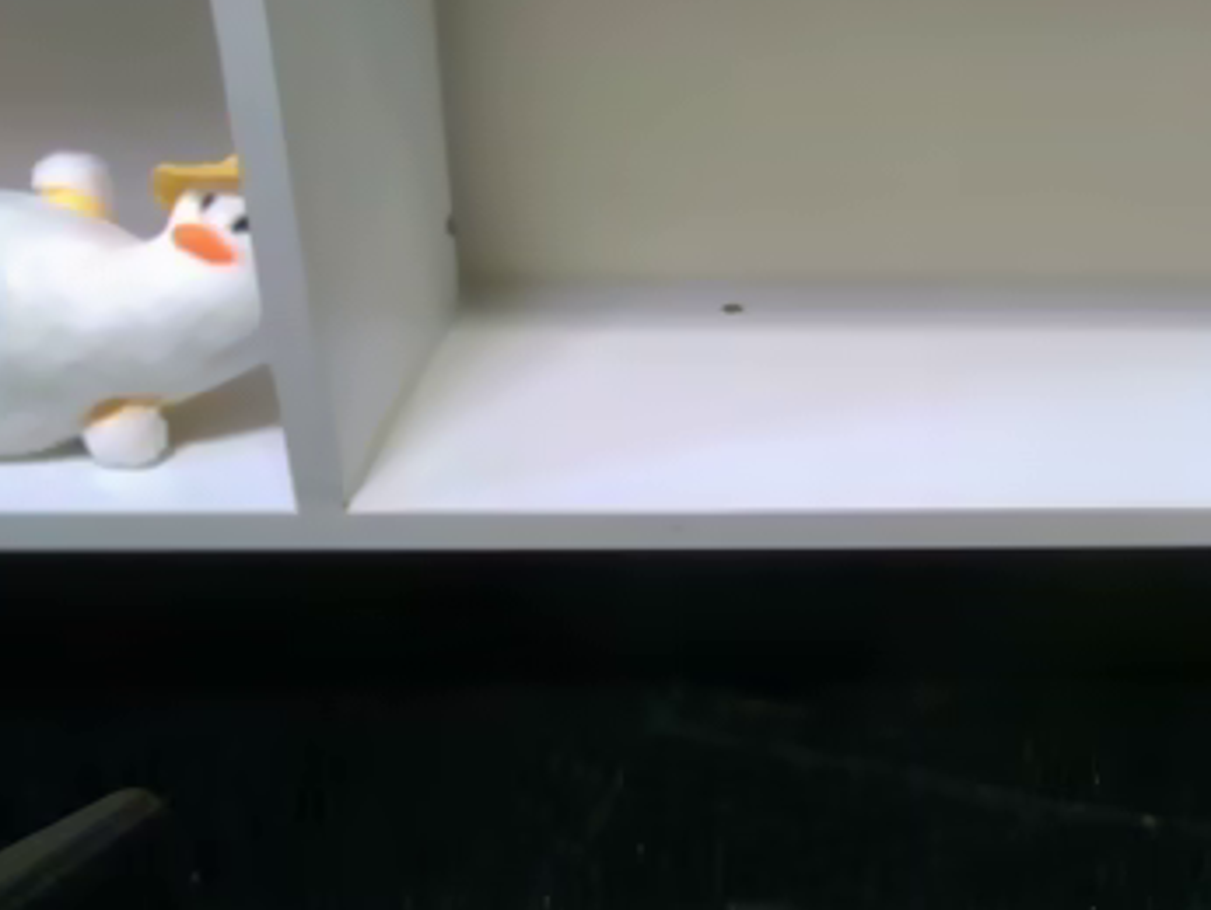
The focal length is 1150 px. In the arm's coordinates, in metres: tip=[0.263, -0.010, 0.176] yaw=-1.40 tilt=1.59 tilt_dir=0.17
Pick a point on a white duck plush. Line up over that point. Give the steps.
White duck plush: pixel (61, 323)
Where the gripper would land: below the picture
Gap right in the picture: about -0.189 m
Gap up in the picture: about 0.219 m
Picture right, in the arm's axes = (cos(yaw), sin(yaw)) = (cos(-1.40), sin(-1.40)) = (0.170, -0.985)
Picture up, in the arm's axes = (-sin(yaw), cos(yaw)) = (0.985, 0.170)
Move = gap right * picture right + gap up * picture up = -0.189 * (0.170, -0.985) + 0.219 * (0.985, 0.170) = (0.184, 0.223) m
Goal = tip + move = (0.263, -0.010) + (0.184, 0.223) = (0.447, 0.213) m
Length of the move = sqrt(0.184^2 + 0.223^2) = 0.289 m
Lined up already (within 0.02 m)? 0.289 >= 0.02, so no
